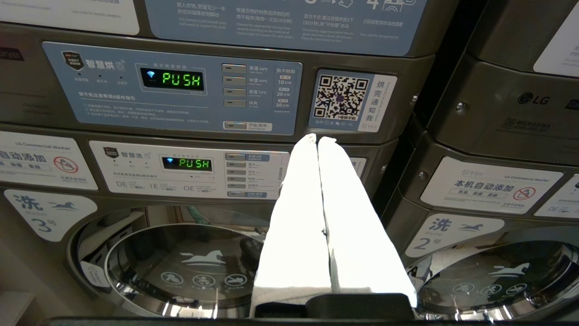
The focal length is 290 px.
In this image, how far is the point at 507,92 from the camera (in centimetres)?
38.1

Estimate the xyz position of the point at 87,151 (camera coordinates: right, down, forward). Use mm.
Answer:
(-288, -21, 421)

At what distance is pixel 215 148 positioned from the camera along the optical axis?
0.419 m

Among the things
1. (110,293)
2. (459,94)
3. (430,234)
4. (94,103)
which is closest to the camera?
(94,103)

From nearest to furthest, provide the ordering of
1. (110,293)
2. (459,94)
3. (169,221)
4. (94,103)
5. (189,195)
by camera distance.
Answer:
(94,103), (459,94), (189,195), (169,221), (110,293)

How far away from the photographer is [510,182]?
0.485m

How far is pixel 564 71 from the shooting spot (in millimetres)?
357

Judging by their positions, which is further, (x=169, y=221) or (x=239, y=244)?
(x=239, y=244)

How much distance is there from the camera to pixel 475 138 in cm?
43.3

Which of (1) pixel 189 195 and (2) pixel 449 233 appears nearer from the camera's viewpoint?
(1) pixel 189 195

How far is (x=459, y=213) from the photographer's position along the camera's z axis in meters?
0.543

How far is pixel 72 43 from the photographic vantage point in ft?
1.043

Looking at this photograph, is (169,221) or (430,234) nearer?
(169,221)

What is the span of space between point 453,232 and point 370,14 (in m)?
0.456

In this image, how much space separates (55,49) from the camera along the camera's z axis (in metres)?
0.321

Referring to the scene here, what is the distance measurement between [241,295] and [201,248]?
0.731 feet

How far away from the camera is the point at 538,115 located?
39.8 cm

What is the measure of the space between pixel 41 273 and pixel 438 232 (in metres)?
0.883

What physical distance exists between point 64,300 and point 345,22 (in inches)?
37.36

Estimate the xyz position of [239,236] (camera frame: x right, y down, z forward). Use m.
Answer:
(-0.101, 0.138, 0.598)

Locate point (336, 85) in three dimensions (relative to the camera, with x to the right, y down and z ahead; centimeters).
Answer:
(5.6, -10.0, 37.0)

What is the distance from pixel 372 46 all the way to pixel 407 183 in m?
0.291

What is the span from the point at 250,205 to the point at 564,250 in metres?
0.719
